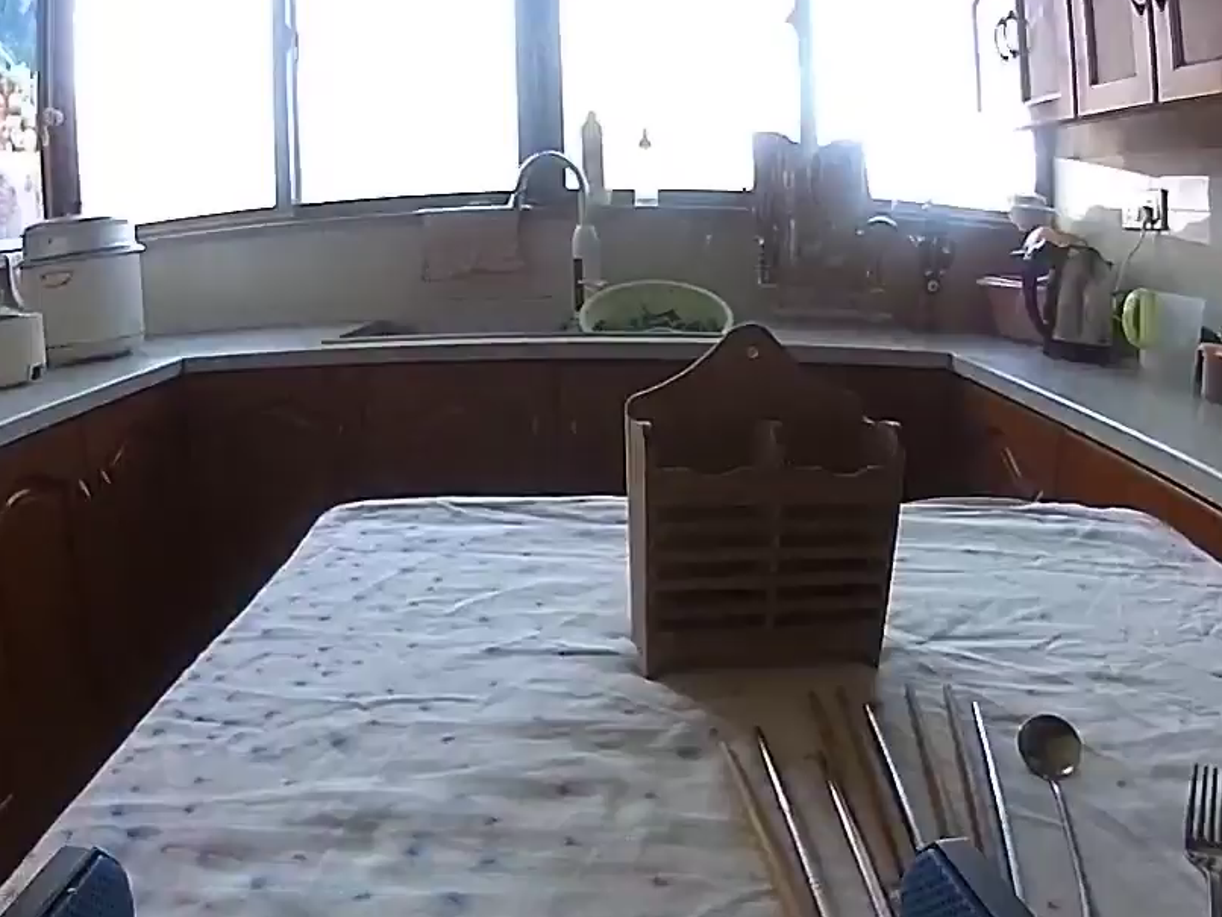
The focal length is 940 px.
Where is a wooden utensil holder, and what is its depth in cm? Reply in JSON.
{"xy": [766, 493], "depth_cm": 47.3}
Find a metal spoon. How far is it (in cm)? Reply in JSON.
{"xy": [1052, 752], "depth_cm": 39.3}
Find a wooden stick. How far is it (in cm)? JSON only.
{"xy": [799, 910], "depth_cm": 31.8}
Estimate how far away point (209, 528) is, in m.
1.778
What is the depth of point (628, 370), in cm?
158.3
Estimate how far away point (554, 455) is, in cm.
165.1
